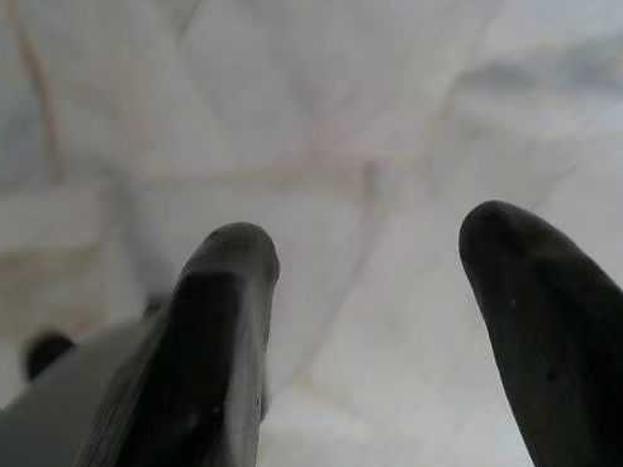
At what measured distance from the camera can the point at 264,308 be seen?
9.2cm

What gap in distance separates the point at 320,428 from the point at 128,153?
41.6 cm

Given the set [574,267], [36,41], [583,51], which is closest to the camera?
[574,267]

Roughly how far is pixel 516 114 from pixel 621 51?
14.3 cm

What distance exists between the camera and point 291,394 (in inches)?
24.99

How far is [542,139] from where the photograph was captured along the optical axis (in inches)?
23.71

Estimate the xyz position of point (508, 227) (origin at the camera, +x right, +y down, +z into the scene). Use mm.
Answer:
(34, -1, 88)

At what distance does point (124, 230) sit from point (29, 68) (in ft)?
0.844

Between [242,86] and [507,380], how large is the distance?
590 millimetres

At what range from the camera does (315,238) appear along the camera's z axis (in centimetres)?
62.6

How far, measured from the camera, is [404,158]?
61.4 cm

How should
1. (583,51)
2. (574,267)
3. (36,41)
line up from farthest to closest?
(36,41)
(583,51)
(574,267)

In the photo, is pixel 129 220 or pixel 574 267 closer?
pixel 574 267

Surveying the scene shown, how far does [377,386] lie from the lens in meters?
0.628

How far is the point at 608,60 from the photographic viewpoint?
1.947 feet

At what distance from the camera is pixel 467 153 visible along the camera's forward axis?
1.995 ft

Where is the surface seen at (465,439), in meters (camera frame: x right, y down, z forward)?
(0.186, 0.248, 0.622)

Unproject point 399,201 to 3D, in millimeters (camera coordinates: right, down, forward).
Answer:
(107, -39, 617)

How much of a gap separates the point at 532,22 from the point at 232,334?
65.4 cm

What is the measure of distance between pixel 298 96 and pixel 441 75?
0.174 meters

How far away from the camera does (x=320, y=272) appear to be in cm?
62.7

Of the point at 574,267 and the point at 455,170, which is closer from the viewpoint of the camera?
the point at 574,267

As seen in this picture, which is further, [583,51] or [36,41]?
[36,41]
